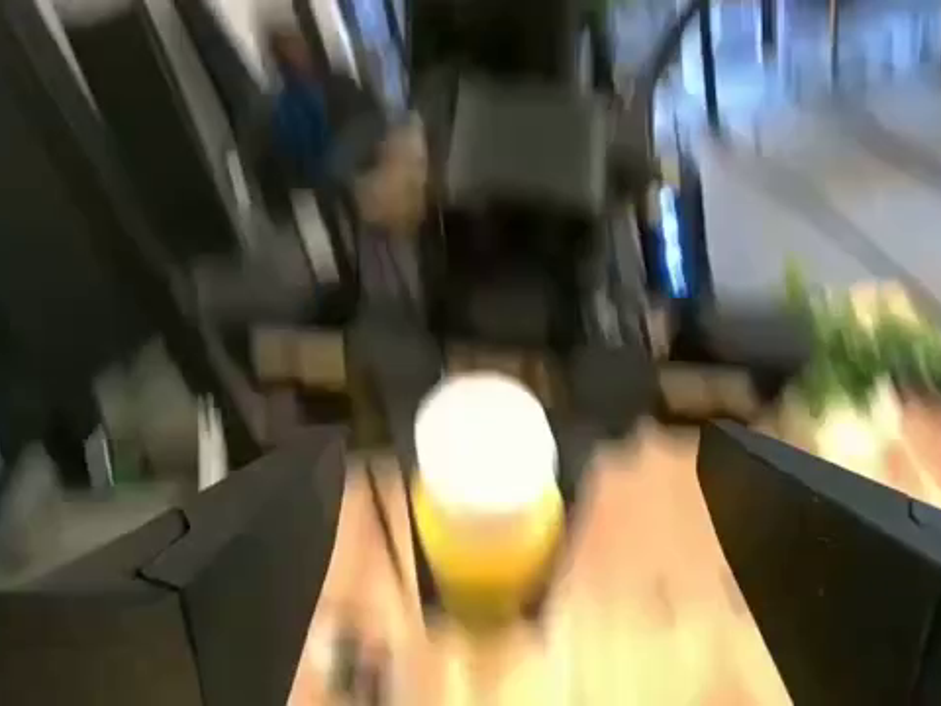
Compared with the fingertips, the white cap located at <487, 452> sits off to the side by 0.9 centimeters to the left.
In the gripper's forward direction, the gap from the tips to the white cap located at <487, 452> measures 1.5 centimeters.
